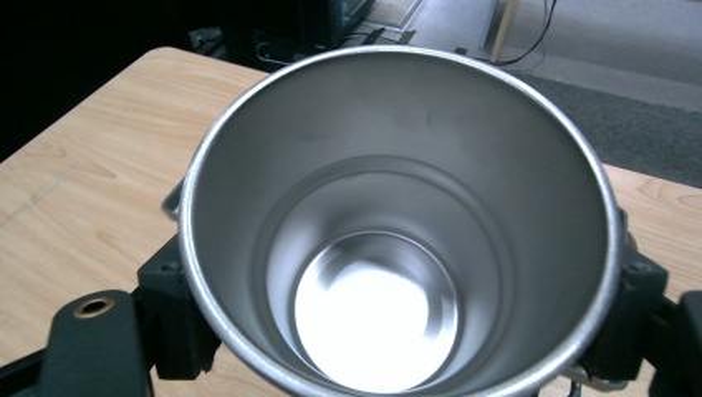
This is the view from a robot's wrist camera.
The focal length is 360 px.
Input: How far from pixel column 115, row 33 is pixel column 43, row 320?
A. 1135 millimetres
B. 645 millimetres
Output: A.
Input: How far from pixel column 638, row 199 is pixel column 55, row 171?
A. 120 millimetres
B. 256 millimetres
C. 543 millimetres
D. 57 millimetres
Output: C.
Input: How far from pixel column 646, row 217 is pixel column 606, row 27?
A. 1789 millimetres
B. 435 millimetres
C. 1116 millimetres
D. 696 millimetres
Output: A.
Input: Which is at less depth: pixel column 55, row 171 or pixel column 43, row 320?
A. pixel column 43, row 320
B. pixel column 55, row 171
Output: A.
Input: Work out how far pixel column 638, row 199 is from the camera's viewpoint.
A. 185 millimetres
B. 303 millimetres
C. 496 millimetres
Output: B.
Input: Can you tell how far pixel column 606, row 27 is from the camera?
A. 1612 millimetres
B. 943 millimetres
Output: A.
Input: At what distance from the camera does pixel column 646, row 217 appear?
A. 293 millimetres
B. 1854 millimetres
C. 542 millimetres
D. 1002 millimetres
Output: A.
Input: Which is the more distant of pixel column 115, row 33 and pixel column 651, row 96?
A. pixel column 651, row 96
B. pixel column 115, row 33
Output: A.
